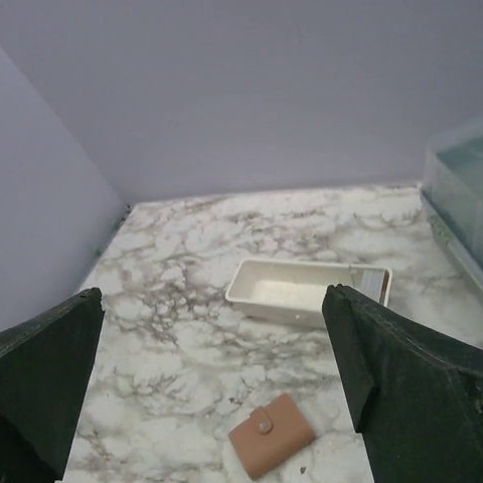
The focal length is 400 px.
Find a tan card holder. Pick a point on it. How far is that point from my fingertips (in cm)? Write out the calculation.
Where the fingertips would meet: pixel (216, 296), depth ≈ 14.9 cm
Tan card holder: pixel (276, 430), depth ≈ 54.7 cm
Forward = object depth − fingertip depth = 54.7 − 14.9 = 39.8 cm
Right of the fingertips ≈ 6.8 cm
Down from the fingertips ≈ 24.0 cm
Distance = √(forward² + right² + down²) = √(39.8² + 6.8² + 24.0²) = 47.0 cm
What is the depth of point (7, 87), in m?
0.900
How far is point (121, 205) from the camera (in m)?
1.203
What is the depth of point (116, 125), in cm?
97.8
